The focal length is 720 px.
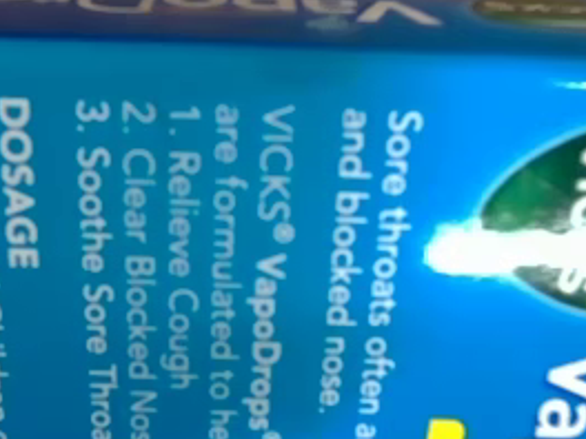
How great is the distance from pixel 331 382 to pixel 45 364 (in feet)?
0.064

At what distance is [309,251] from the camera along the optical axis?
4.5 centimetres

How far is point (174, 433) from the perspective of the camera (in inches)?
2.00

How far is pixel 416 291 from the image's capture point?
0.153 feet

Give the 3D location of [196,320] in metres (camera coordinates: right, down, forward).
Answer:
(-0.006, 0.007, 0.047)

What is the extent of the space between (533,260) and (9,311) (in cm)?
3.4

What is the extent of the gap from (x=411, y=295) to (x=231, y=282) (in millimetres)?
12

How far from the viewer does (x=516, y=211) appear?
0.045m

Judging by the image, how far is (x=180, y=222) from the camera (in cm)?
4.4

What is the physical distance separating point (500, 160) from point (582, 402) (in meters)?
0.019

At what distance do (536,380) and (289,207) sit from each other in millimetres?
21

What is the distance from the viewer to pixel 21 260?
4.4 centimetres

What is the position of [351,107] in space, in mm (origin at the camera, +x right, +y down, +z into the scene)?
(3, -6, 42)

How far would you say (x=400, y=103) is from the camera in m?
0.042

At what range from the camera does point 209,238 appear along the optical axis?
0.146ft

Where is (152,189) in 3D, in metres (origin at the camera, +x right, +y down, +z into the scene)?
(-0.009, -0.002, 0.043)

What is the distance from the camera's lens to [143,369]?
0.048m
